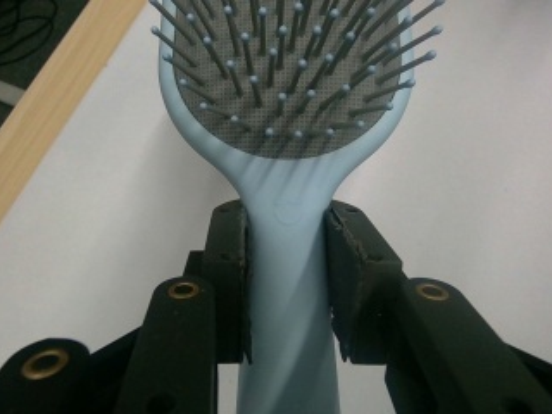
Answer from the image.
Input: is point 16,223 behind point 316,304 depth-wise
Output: yes
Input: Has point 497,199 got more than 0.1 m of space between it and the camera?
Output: yes
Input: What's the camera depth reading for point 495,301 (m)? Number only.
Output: 0.254
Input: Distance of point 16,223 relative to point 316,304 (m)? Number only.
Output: 0.335
